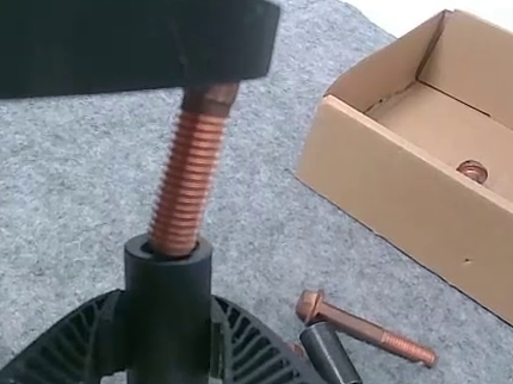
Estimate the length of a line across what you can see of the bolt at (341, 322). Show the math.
True size ≈ 6.6 cm
Edges: (300, 300), (413, 360)
Apparent size = √((413 − 300)² + (360 − 300)²) = 128 px
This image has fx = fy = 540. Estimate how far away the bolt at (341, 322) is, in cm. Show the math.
Depth = focal length × true size / apparent size = 540 × 6.6 / 128 = 27.8 cm
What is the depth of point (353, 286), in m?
0.31
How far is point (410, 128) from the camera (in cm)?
41.6
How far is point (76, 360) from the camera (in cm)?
10.1
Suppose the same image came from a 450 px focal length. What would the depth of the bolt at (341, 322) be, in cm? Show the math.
Depth = focal length × true size / apparent size = 450 × 6.6 / 128 = 23.2 cm
